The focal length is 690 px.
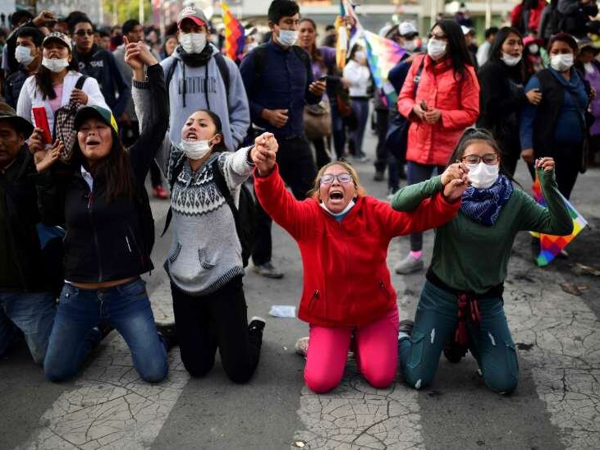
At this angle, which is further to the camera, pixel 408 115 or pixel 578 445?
pixel 408 115

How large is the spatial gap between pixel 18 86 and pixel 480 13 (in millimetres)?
55419

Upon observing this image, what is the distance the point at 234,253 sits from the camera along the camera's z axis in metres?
4.08

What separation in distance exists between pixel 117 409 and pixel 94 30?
5.32m

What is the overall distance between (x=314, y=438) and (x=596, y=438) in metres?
1.41

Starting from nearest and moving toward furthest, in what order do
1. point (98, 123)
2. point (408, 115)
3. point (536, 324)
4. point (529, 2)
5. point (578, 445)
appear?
point (578, 445), point (98, 123), point (536, 324), point (408, 115), point (529, 2)

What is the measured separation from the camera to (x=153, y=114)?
4.17m

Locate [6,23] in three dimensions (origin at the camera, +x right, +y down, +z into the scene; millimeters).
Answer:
(-7068, -4847, 16537)

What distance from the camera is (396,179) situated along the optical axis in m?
8.30

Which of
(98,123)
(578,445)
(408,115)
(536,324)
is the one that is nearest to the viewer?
(578,445)

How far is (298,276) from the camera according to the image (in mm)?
6047

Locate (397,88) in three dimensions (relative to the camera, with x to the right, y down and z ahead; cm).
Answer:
(105, -147, 738)

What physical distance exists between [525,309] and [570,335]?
0.49m

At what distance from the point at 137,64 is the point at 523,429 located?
3.00 meters

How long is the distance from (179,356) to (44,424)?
103cm

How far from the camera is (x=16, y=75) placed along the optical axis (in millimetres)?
6426

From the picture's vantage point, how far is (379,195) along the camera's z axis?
8.54 m

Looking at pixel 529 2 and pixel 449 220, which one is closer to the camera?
pixel 449 220

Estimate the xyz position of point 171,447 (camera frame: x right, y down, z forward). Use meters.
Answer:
(-0.64, 1.11, 3.45)

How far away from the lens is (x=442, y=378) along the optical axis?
411 centimetres

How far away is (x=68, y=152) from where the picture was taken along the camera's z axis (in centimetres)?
408

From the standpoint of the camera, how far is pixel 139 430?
141 inches

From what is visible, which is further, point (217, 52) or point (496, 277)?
point (217, 52)
